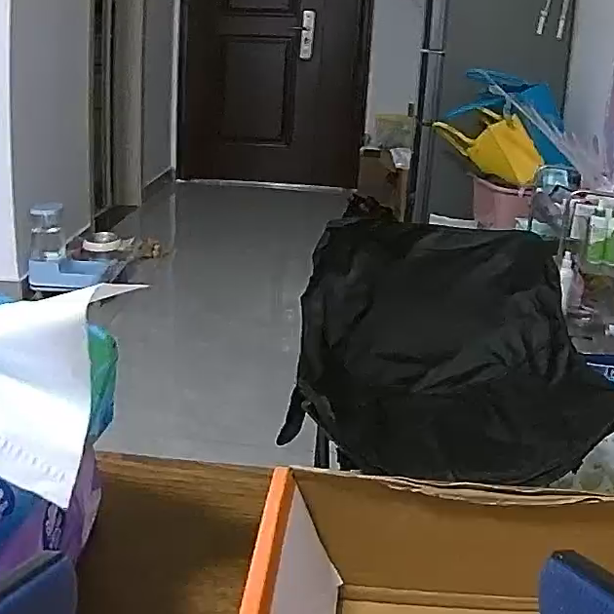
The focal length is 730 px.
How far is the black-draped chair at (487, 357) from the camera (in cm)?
124.5
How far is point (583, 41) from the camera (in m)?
2.297
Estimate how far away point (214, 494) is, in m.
0.393
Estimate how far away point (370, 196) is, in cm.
396.7
